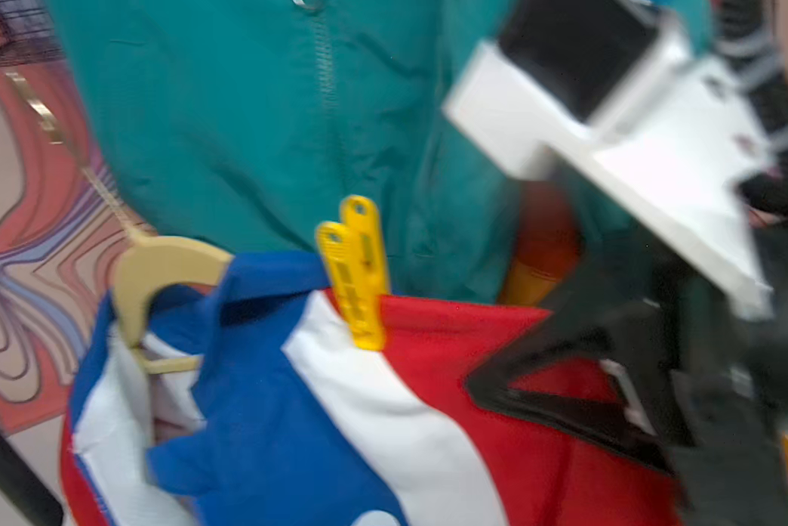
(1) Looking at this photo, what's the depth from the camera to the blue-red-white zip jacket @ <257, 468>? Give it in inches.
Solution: Estimated at 8.6 in.
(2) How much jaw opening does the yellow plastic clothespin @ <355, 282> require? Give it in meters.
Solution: I'd say 0.022 m.
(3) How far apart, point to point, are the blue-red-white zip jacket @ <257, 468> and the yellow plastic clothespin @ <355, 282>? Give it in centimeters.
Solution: Estimated: 9.3 cm.
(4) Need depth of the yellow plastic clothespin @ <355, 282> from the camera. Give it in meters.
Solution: I'd estimate 0.193 m.
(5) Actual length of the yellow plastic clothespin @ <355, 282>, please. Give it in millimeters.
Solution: It comes to about 58 mm.
